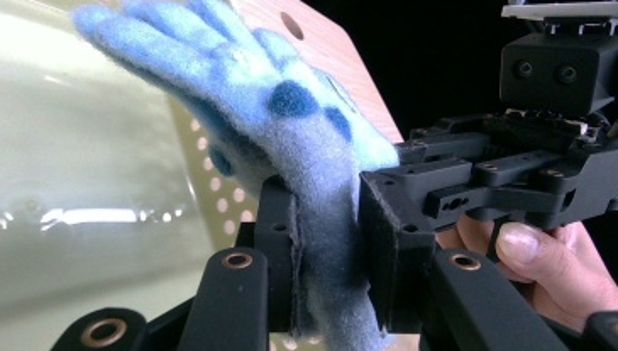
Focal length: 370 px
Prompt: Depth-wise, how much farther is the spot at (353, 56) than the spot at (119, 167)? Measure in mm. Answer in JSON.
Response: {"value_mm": 485}

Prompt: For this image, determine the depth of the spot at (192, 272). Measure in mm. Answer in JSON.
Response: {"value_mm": 220}

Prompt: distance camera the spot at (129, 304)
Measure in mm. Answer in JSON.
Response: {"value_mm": 184}

